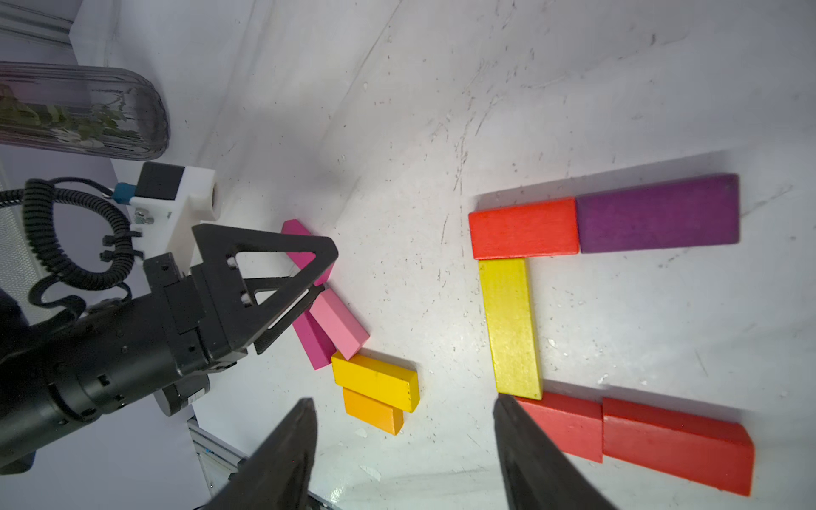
**Question:** Do you know how wide the red block at pixel 523,228 is? (Unit: inches)
**Answer:** My estimate is 1.1 inches.

**Question:** Give the true size of the long yellow block at pixel 511,329 along its longest axis. (Unit: inches)
**Answer:** It measures roughly 3.5 inches.

**Question:** Does a 2 inches opening suffice to grasp the long yellow block at pixel 511,329 across its width? Return a boolean.
**Answer:** True

**Question:** Work out how far the dark purple block at pixel 657,214 is from the camera's viewpoint. (Unit: inches)
**Answer:** The camera is 5.4 inches from the dark purple block at pixel 657,214.

